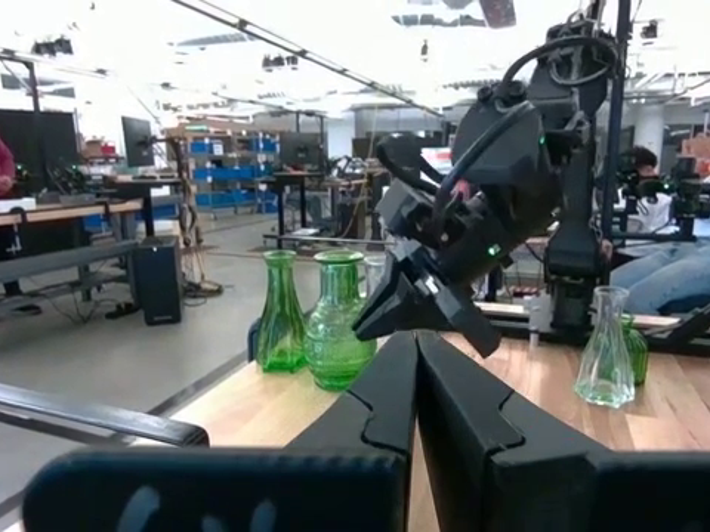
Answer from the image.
Left/right offset of the green vase at pixel <281, 333> with respect to the end effector?
Left: 4.5 inches

How far is the green vase at pixel <281, 333> beyond where the jaws currently end, along the gripper axis?
14.8 inches

